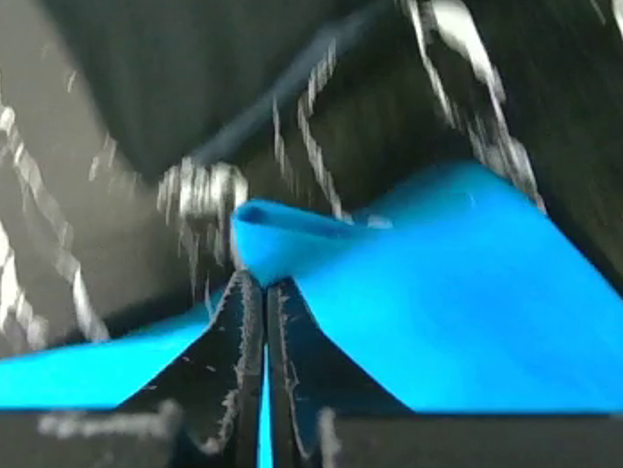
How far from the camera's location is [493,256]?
0.213 metres

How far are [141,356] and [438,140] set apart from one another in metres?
0.148

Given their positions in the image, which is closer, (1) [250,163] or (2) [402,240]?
(2) [402,240]

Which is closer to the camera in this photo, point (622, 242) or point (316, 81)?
point (622, 242)

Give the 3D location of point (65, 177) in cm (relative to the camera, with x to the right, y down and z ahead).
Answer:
(-10.7, -2.4, 29.7)

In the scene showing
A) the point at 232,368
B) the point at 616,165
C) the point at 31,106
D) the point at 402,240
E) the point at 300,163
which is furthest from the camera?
the point at 31,106

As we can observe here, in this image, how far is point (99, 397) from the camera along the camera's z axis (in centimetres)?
28.2

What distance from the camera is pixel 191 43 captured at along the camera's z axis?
0.201m

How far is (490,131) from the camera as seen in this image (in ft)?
0.692

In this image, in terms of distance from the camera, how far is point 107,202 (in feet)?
0.946

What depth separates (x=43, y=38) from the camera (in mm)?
288

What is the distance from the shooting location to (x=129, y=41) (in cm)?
21.9

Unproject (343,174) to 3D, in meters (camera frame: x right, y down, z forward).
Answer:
(0.011, -0.020, 0.236)

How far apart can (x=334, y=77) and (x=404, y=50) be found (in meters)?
0.025

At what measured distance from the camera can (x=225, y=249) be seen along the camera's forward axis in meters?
0.265

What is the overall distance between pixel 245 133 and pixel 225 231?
0.132 feet

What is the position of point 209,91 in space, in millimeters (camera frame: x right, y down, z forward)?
(-30, -42, 205)

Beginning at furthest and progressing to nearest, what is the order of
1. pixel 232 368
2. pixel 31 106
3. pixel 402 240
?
pixel 31 106, pixel 402 240, pixel 232 368

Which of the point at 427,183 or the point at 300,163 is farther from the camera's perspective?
the point at 300,163

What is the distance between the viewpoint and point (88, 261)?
30.0cm

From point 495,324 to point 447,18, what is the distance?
9.3 cm

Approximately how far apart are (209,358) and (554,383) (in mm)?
144

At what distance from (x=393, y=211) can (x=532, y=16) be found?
71 millimetres
